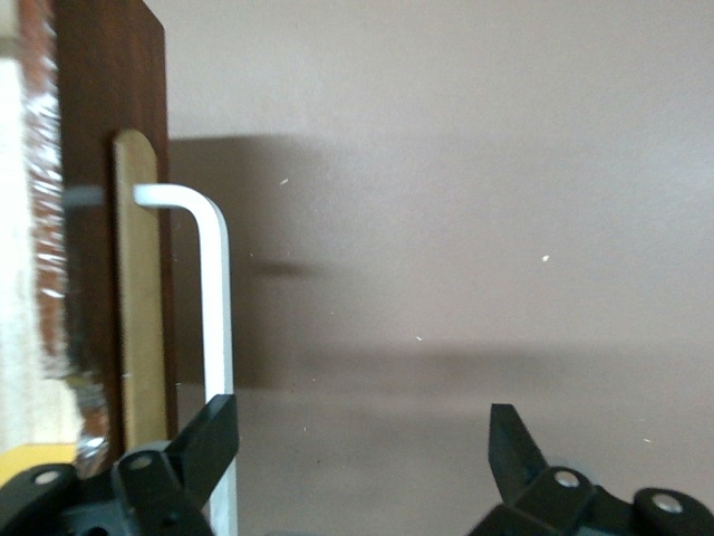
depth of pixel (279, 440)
31.0 centimeters or so.

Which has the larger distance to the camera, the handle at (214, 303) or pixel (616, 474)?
That would be pixel (616, 474).

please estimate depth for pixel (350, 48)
It's about 29.5 centimeters away.

